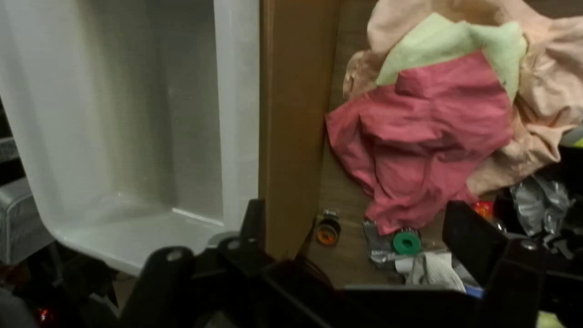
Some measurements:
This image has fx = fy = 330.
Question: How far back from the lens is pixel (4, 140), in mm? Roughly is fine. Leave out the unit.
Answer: 2131

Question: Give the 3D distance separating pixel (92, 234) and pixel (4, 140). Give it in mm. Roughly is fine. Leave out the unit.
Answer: 2349

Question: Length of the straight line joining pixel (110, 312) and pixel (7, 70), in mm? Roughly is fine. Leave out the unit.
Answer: 2761

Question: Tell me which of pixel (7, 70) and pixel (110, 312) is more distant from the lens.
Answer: pixel (110, 312)

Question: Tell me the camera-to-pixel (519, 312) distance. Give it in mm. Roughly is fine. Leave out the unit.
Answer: 77

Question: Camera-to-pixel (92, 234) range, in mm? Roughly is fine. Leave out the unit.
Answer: 416

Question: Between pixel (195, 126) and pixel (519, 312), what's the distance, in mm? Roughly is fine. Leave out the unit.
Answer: 362

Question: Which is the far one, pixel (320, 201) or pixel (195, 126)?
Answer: pixel (320, 201)

